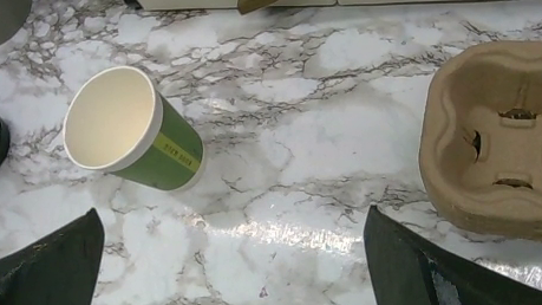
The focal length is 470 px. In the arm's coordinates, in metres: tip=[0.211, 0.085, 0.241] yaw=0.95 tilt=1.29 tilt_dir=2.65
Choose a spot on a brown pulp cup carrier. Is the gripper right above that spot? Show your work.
Brown pulp cup carrier: at (526, 141)
Where the gripper would land: (367, 294)
Offset right in the image ≈ 0.118 m
Offset up in the image ≈ 0.081 m
Image right, in the arm's axes = (cos(yaw), sin(yaw)) = (cos(0.95), sin(0.95)) = (0.582, 0.813)
Image up, in the arm's axes = (-sin(yaw), cos(yaw)) = (-0.813, 0.582)
Move = offset right * image right + offset up * image up = 0.118 * (0.582, 0.813) + 0.081 * (-0.813, 0.582) = (0.003, 0.143) m
Target = tip + move = (0.211, 0.085) + (0.003, 0.143) = (0.214, 0.228) m
Length of the move = sqrt(0.003^2 + 0.143^2) = 0.143 m
Lined up (within 0.02 m)? 0.143 >= 0.02, so no
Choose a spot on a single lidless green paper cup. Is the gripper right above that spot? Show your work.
Single lidless green paper cup: at (131, 128)
Where the gripper would land: (367, 294)
Offset right in the image ≈ -0.153 m
Offset up in the image ≈ 0.125 m
Image right, in the arm's axes = (cos(yaw), sin(yaw)) = (cos(0.95), sin(0.95)) = (0.582, 0.813)
Image up, in the arm's axes = (-sin(yaw), cos(yaw)) = (-0.813, 0.582)
Move = offset right * image right + offset up * image up = -0.153 * (0.582, 0.813) + 0.125 * (-0.813, 0.582) = (-0.191, -0.052) m
Target = tip + move = (0.211, 0.085) + (-0.191, -0.052) = (0.020, 0.033) m
Length of the move = sqrt((-0.191)^2 + (-0.052)^2) = 0.198 m
Lined up (within 0.02 m)? 0.198 >= 0.02, so no
